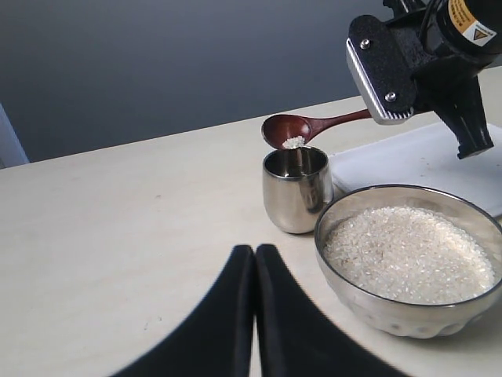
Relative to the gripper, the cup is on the right.
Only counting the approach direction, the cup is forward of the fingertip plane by 26.1 centimetres.
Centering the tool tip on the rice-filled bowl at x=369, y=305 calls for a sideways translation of 8.4 centimetres right.
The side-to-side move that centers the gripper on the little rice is 4.8 centimetres right.
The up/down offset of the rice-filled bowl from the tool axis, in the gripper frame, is 11.5 centimetres down.
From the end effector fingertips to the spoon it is 34.6 centimetres.
